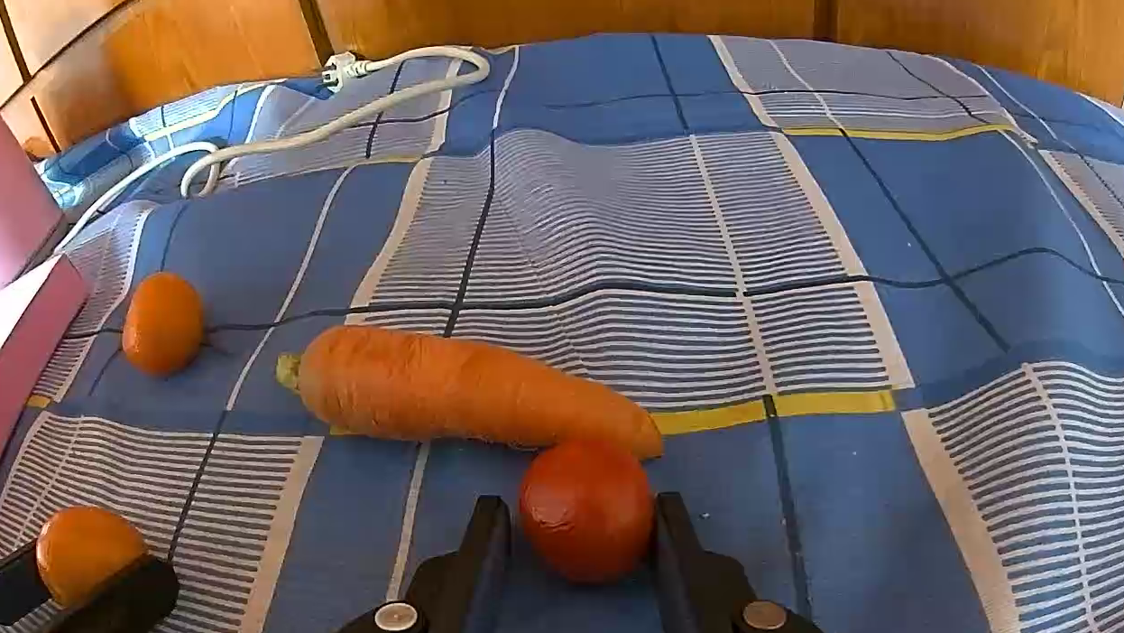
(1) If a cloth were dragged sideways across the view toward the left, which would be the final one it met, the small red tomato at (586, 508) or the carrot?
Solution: the carrot
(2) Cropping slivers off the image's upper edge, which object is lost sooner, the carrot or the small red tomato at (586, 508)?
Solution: the carrot
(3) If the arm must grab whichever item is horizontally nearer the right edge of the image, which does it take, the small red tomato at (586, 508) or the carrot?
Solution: the small red tomato
